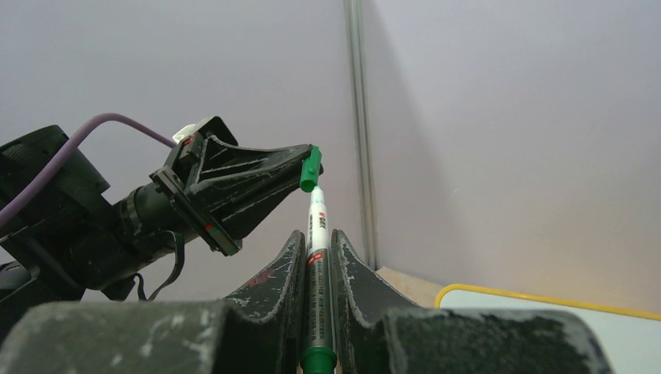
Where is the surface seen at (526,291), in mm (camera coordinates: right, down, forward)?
(415, 221, 713)

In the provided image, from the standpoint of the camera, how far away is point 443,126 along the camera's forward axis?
0.784 metres

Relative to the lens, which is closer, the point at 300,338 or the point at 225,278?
the point at 300,338

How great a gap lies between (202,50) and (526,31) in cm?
60.9

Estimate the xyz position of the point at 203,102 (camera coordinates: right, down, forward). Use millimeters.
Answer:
(-248, -163, 662)

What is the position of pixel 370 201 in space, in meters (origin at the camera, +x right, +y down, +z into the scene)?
(0.114, 0.042, 0.983)

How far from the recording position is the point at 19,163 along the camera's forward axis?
0.746 ft

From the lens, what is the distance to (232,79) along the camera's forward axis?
2.290 feet

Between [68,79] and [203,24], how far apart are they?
254 mm

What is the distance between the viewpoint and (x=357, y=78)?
914mm

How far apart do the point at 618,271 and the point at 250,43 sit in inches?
32.41

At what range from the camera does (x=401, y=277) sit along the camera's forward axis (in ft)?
3.041

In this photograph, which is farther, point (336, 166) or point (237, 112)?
point (336, 166)

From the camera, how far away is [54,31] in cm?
50.5

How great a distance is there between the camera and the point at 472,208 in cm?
77.2

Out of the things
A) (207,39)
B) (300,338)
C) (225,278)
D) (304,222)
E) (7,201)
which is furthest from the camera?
(304,222)

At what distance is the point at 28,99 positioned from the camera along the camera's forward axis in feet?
1.614

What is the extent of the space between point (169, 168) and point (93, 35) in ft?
1.478

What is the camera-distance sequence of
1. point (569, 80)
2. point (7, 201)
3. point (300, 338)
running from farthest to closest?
1. point (569, 80)
2. point (7, 201)
3. point (300, 338)

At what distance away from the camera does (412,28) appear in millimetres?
790

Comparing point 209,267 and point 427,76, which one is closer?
point 209,267

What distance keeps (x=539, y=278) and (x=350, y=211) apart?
475 mm

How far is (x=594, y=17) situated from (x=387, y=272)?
0.713 meters
